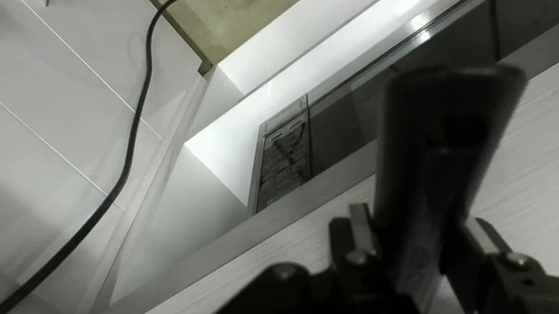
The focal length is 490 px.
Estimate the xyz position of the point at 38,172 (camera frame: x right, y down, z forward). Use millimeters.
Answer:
(-256, 17, 539)

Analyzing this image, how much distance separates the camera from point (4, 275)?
40.1 centimetres

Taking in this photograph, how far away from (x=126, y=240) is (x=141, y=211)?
6.3 centimetres

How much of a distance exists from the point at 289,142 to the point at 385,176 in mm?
480

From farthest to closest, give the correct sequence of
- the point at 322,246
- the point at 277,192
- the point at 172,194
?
the point at 172,194 → the point at 277,192 → the point at 322,246

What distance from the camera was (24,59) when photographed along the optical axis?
63.1 cm

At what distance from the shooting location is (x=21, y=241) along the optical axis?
469 mm

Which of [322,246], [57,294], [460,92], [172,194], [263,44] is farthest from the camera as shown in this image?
[263,44]

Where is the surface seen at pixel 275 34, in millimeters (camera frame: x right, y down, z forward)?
(-7, -268, 1085)

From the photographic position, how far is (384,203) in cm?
14.2

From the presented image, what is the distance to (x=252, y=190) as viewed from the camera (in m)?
0.572

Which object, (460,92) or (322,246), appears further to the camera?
(322,246)

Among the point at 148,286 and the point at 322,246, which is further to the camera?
the point at 148,286

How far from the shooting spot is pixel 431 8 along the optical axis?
2.088 feet

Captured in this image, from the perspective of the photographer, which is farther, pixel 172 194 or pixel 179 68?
pixel 179 68

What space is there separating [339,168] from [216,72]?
2.667ft

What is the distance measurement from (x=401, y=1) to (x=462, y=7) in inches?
3.79

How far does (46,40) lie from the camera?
2.271ft

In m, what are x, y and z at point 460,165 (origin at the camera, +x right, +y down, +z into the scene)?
(0.046, 0.002, 0.121)

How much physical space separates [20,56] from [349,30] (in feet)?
1.376

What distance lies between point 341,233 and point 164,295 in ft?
0.823

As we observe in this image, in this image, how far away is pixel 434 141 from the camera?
0.385 feet

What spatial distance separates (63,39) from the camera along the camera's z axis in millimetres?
729
